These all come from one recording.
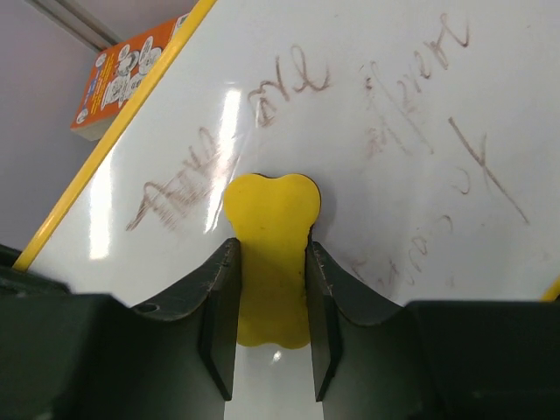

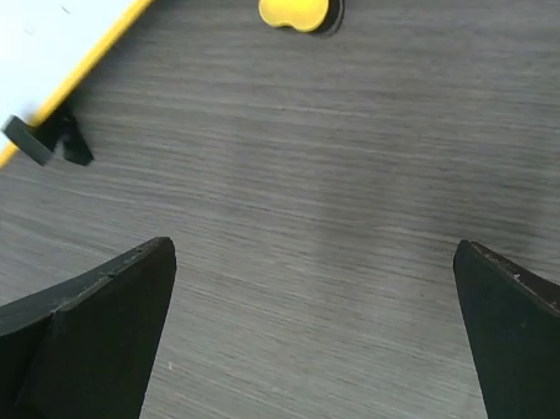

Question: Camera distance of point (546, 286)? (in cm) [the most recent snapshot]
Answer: In camera coordinates, point (546, 286) has a depth of 9.9 centimetres.

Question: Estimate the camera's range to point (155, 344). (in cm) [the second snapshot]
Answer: Relative to the camera, point (155, 344) sits at a depth of 14.1 centimetres.

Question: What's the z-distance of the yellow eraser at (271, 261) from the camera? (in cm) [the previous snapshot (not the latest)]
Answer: The yellow eraser at (271, 261) lies at roughly 13.2 centimetres from the camera.

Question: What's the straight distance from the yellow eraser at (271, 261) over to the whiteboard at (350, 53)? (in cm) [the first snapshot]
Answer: Measured in 3D, the distance from the yellow eraser at (271, 261) to the whiteboard at (350, 53) is 9.8 centimetres.

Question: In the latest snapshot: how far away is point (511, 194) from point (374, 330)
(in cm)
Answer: The distance from point (374, 330) to point (511, 194) is 8.9 centimetres.

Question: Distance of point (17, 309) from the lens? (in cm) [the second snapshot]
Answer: The camera is separated from point (17, 309) by 9.3 centimetres.

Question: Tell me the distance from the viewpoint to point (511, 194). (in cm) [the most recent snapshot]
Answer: The camera is separated from point (511, 194) by 20.0 centimetres.

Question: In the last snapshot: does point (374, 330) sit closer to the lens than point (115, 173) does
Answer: Yes.

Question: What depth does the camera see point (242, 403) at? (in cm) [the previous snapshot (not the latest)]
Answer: Seen from the camera, point (242, 403) lies at a depth of 18.0 centimetres.

